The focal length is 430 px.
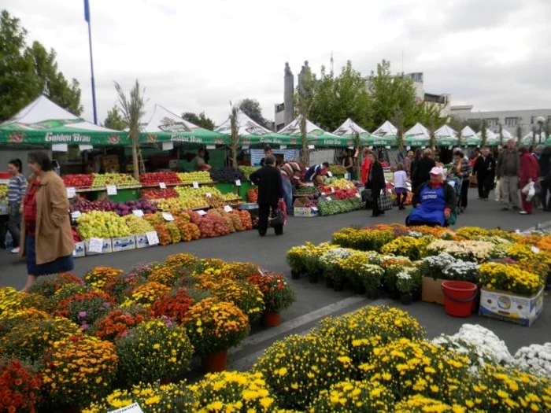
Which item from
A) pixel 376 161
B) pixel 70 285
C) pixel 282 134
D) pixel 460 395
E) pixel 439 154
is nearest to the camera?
pixel 460 395

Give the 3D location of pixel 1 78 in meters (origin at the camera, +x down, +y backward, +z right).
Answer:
(-4.89, -16.47, -10.46)

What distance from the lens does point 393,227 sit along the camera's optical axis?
8.16 meters

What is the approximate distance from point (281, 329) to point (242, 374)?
217 cm

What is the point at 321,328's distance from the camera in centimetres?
357

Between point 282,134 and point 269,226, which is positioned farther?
point 282,134

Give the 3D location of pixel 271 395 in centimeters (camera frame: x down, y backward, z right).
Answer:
(115, -262, -2)

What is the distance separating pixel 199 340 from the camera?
3.73 m

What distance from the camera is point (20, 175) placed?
8.82m

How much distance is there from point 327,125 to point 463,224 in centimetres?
2203

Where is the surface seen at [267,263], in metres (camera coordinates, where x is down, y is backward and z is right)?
(1.05, -8.00, -0.15)

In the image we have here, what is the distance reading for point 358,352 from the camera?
321 centimetres

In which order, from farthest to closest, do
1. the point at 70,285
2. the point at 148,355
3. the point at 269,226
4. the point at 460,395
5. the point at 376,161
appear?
the point at 376,161
the point at 269,226
the point at 70,285
the point at 148,355
the point at 460,395

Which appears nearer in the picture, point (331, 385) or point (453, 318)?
point (331, 385)

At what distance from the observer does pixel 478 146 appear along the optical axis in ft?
118

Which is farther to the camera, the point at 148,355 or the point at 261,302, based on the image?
the point at 261,302

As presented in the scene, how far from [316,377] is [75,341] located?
1797 millimetres

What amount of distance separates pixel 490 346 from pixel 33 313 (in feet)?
12.7

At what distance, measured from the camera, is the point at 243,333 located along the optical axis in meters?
3.91

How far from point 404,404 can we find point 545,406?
2.57 feet

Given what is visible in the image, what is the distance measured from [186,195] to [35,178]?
6906 millimetres

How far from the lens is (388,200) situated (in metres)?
14.9

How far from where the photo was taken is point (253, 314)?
14.7 ft
